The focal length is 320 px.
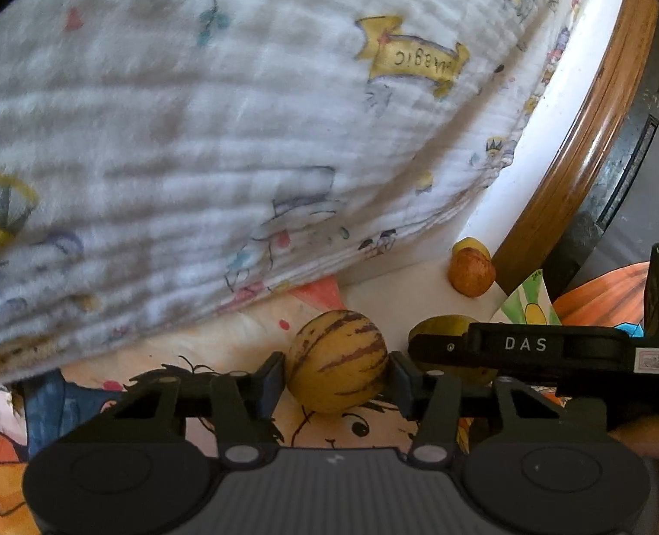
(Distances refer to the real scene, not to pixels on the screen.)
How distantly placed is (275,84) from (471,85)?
111 millimetres

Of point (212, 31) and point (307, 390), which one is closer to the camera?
point (212, 31)

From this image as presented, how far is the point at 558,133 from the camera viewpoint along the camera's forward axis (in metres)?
0.37

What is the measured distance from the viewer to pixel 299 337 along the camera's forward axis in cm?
13.7

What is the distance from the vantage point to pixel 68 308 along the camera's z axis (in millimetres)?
65

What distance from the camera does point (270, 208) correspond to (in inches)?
3.99

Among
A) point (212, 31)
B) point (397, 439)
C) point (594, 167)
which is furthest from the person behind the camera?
point (594, 167)

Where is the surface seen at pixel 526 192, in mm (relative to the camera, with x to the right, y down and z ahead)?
(307, -122, 425)

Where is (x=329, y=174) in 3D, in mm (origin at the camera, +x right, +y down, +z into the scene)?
(0, -33, 109)

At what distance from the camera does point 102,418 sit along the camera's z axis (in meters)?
0.06

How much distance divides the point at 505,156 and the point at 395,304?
204 mm

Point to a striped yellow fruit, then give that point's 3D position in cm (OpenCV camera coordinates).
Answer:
[337,361], at (0.3, 3.8, 12.5)

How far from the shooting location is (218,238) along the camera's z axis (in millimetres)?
95

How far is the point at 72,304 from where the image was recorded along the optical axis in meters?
0.07

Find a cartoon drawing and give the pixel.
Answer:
(229, 342)

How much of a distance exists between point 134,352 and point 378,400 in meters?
0.14

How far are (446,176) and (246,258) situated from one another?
165 mm

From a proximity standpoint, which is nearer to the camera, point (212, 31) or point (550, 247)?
point (212, 31)

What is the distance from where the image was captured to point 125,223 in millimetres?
66

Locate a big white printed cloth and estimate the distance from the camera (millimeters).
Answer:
(203,134), 67 millimeters
